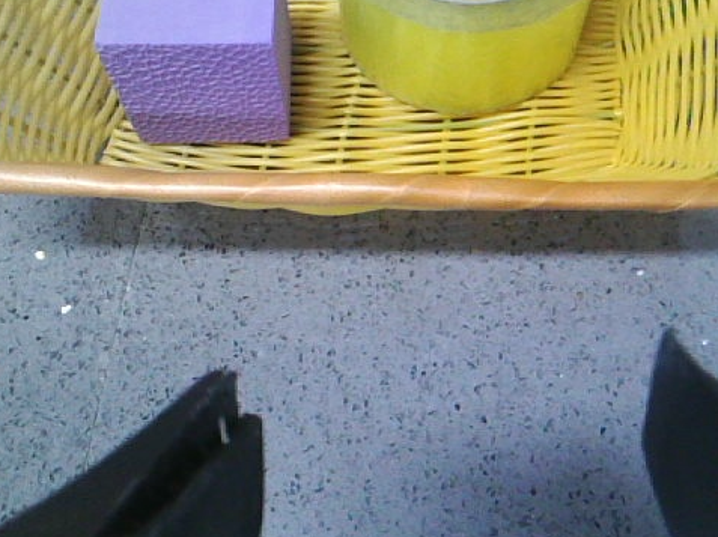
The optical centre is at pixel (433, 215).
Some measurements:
The tape's position minus the fingertip position, in camera axes x right, y up, z backward, units of centimeters: what is it?
(0.1, 9.4, -16.8)
